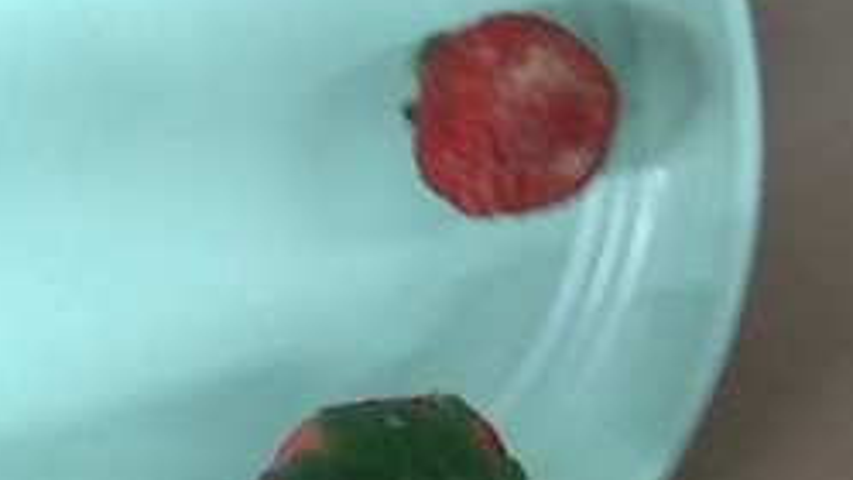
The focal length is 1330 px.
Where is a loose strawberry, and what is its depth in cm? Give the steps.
Location: (518, 118)
Opposite edges: (409, 114), (618, 114)
Span in the image = 618 - 409 = 209 px
Actual span ≈ 3.0 cm
Distance from the camera = focal length × actual span / span in the image = 1330 × 3.0 / 209 = 19.1 cm
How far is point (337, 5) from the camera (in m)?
0.207
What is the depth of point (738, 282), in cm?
19.2
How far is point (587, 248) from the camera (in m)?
0.211
